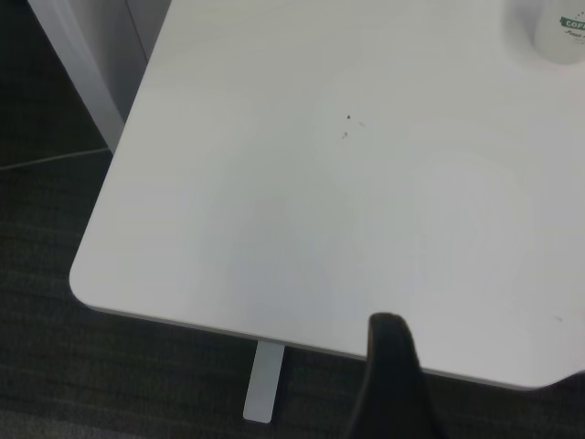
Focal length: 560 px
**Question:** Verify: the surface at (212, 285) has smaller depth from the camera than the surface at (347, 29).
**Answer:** yes

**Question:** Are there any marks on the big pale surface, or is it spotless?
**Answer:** It has a few small dark specks and faint scuffs on it.

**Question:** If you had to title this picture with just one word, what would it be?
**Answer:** Tabletop

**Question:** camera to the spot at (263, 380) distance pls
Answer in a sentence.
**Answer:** From the viewpoint of this photo, the spot at (263, 380) is 138.5cm away.

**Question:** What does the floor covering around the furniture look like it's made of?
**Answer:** It looks like dark carpet.

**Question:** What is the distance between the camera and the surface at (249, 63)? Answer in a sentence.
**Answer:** The surface at (249, 63) is at a depth of 59.4cm.

